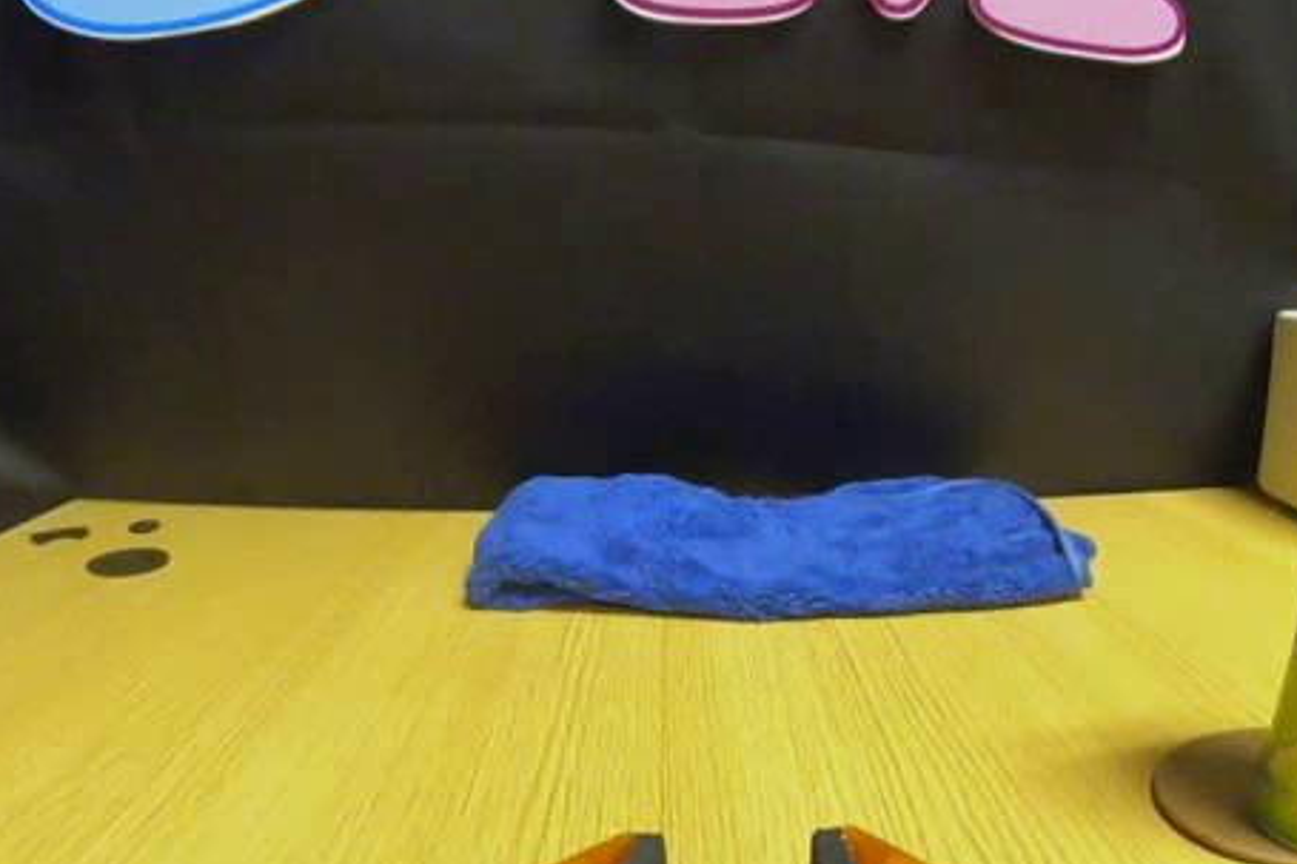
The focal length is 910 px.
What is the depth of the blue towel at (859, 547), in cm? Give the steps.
Physical size ≈ 32.5 cm
Edges: (477, 543), (1093, 550)
Size in the image = √((1093 - 477)² + (550 - 543)²) = 616 px
Distance from the camera = focal length · physical size / size in the image = 910 · 32.5 / 616 = 48.0 cm
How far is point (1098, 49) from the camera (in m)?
0.49
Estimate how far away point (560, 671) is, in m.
0.37
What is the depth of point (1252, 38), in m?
0.49
